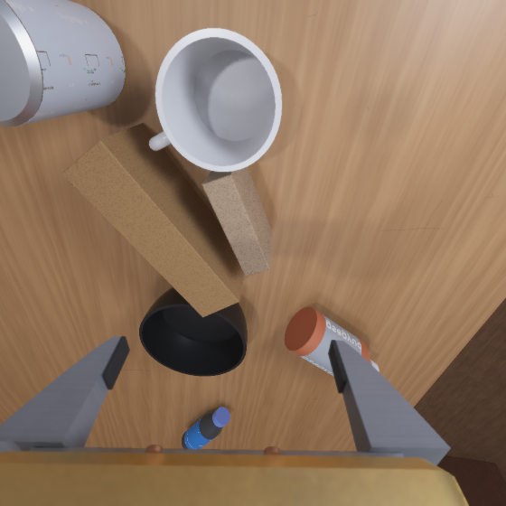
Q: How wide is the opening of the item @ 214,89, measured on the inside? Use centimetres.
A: 7.7 cm.
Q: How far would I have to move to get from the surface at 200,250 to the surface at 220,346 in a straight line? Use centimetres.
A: 21.4 cm.
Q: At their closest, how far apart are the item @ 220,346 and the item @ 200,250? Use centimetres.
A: 0.8 cm.
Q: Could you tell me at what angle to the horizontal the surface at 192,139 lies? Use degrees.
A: 88°.
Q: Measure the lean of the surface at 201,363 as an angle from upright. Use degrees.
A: 5°.
